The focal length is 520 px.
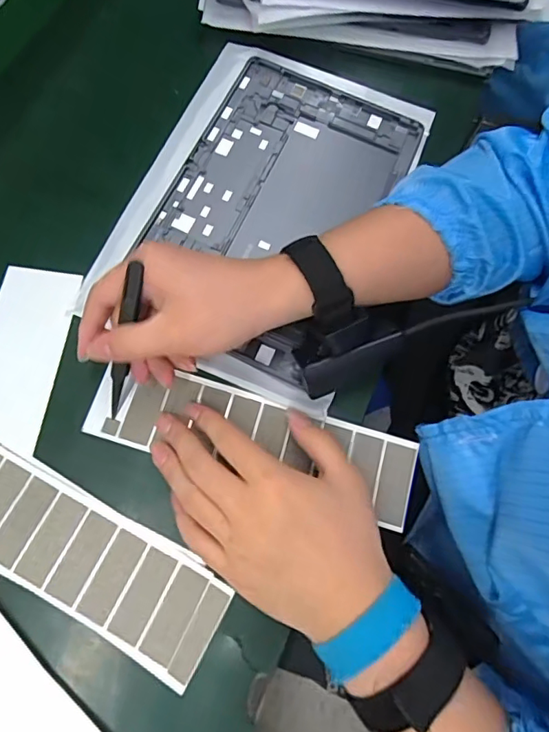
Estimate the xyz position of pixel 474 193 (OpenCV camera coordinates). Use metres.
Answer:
(0.123, -0.109, 0.309)

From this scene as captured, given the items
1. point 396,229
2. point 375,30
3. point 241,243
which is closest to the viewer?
point 396,229

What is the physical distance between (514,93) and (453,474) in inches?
26.29

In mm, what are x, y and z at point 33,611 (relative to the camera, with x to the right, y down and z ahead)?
(-142, 138, 328)

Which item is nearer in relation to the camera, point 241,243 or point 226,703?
point 226,703

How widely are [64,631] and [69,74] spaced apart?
421 mm

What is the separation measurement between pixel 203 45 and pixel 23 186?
20.8 cm

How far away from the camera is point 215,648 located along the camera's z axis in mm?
335

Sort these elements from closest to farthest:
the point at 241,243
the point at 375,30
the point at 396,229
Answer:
the point at 396,229 < the point at 241,243 < the point at 375,30

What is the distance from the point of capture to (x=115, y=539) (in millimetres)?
341

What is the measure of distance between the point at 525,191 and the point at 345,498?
21.9cm

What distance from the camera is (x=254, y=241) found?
1.276 feet

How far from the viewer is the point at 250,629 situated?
340mm

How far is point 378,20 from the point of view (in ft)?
1.379

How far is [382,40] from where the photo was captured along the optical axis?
0.431m

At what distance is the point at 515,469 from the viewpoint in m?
0.270

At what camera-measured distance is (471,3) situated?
1.338 ft

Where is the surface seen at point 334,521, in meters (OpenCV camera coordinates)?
(0.033, 0.083, 0.315)

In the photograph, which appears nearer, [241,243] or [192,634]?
[192,634]

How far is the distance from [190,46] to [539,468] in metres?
0.427

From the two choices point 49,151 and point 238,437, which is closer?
point 238,437

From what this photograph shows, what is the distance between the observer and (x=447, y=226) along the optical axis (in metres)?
0.316

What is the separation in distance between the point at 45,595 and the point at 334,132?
396 millimetres
